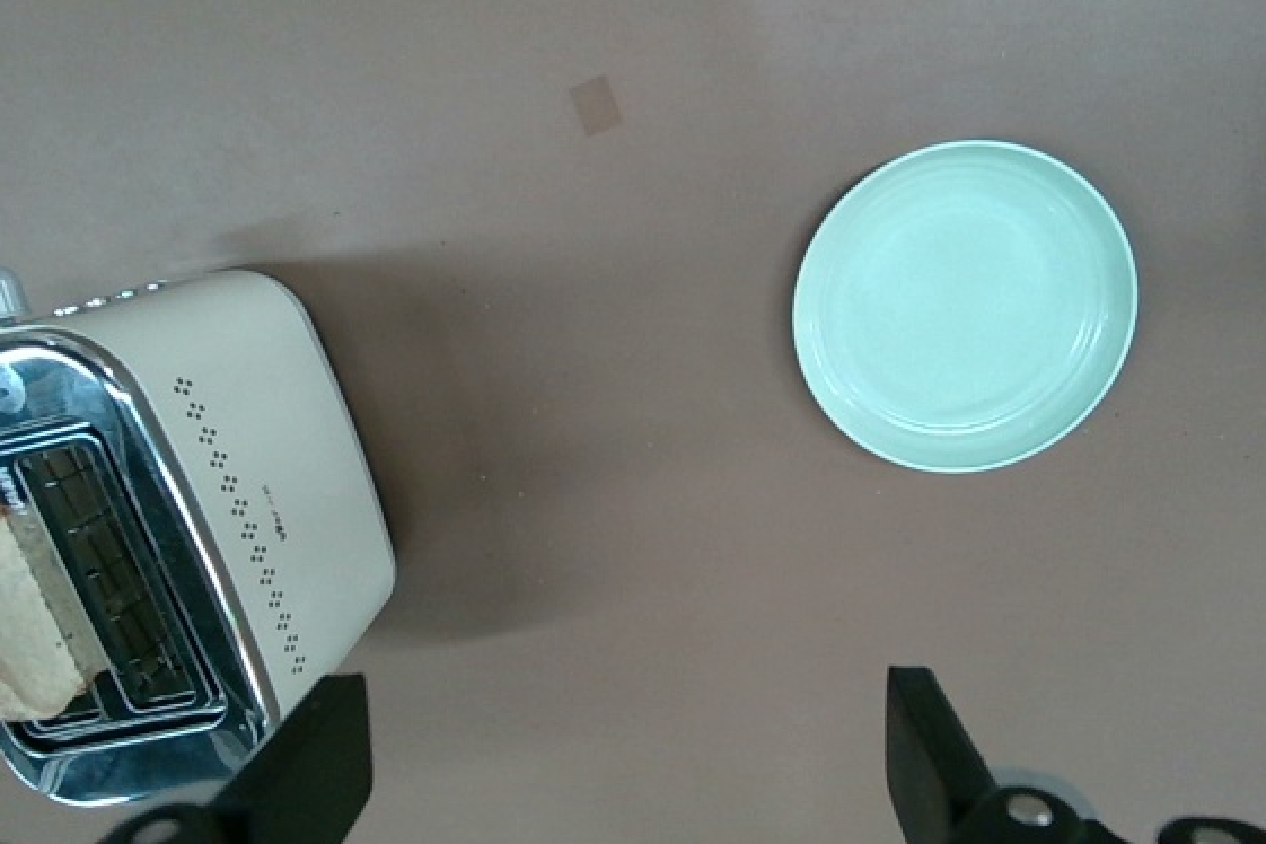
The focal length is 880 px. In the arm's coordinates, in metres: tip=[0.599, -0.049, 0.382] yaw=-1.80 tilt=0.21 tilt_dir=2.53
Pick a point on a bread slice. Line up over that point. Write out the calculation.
Bread slice: pixel (16, 621)
Where the gripper would land: (720, 282)
Error right in the picture ≈ -0.313 m
Error up in the picture ≈ -0.115 m
Picture right, in the arm's axes = (cos(yaw), sin(yaw)) = (cos(-1.80), sin(-1.80)) = (-0.227, -0.974)
Picture up, in the arm's axes = (-sin(yaw), cos(yaw)) = (0.974, -0.227)
Move = error right × picture right + error up × picture up = -0.313 × (-0.227, -0.974) + (-0.115) × (0.974, -0.227) = (-0.041, 0.331) m
Goal = tip + move = (0.599, -0.049) + (-0.041, 0.331) = (0.558, 0.282) m
Distance to move = √((-0.041)² + 0.331²) = 0.334 m
Lined up to begin with (within 0.02 m)? 0.334 ≥ 0.02, so no
